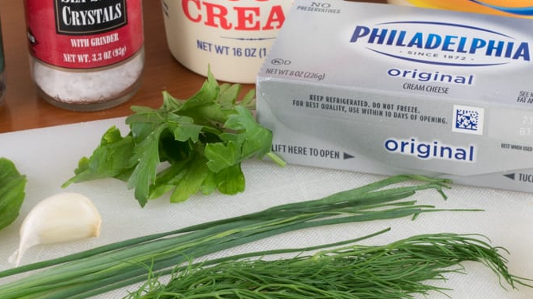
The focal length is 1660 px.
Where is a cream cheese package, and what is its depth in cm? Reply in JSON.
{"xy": [440, 92], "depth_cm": 54.7}
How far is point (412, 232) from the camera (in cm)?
54.6
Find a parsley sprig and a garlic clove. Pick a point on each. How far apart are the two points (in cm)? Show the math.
Parsley sprig: pixel (183, 146), depth: about 56.3 cm
Garlic clove: pixel (58, 222), depth: about 53.3 cm
Offset across the image: about 4.6 cm
Depth offset = 56.3 - 53.3 = 3.0 cm
Distance = sqrt(offset across the image^2 + depth offset^2) = sqrt(4.6^2 + 3.0^2) = 5.5 cm
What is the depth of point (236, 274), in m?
0.52
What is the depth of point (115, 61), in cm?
59.2
